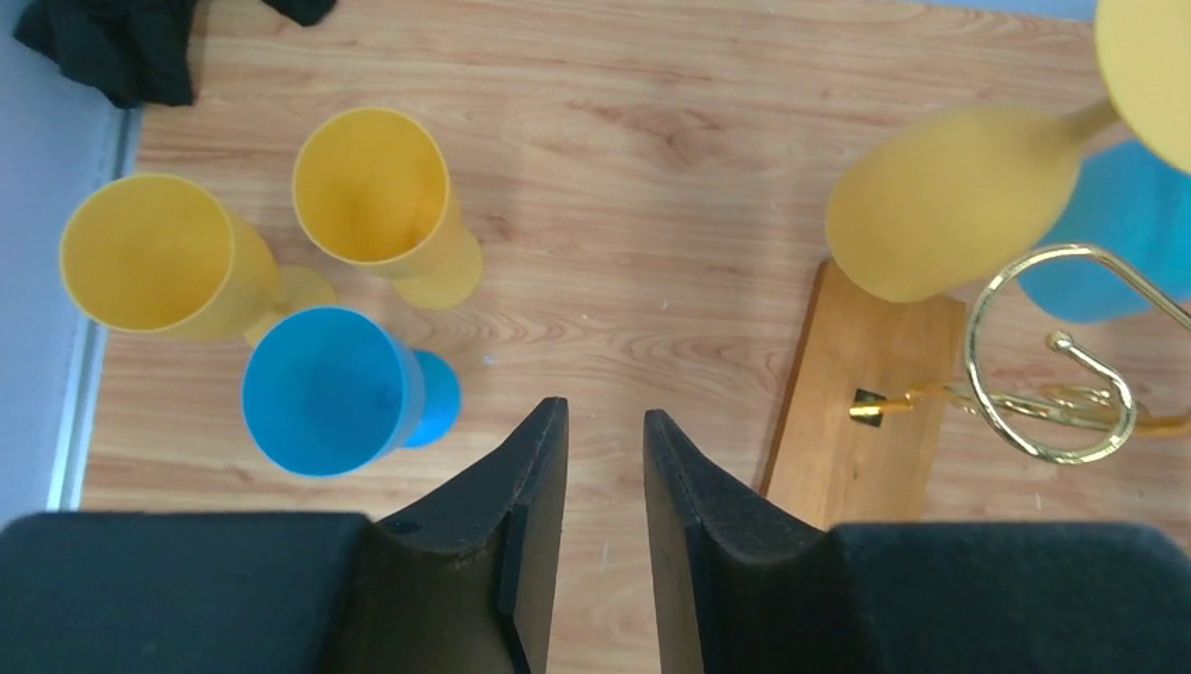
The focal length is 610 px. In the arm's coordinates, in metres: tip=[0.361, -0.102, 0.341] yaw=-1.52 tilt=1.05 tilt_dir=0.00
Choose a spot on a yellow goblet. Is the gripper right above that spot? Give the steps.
Yellow goblet: pixel (172, 273)
Spot straight below the gripper: (574, 441)
Gap right in the image: about -0.234 m
Gap up in the image: about 0.088 m
Image right, in the arm's axes = (cos(yaw), sin(yaw)) = (cos(-1.52), sin(-1.52)) = (0.051, -0.999)
Image up, in the arm's axes = (-sin(yaw), cos(yaw)) = (0.999, 0.051)
Move = gap right * image right + gap up * image up = -0.234 * (0.051, -0.999) + 0.088 * (0.999, 0.051) = (0.076, 0.238) m
New position = tip + move = (0.361, -0.102) + (0.076, 0.238) = (0.437, 0.136) m
Length of the move = sqrt(0.076^2 + 0.238^2) = 0.250 m
Lined up (within 0.02 m)? 0.250 >= 0.02, so no
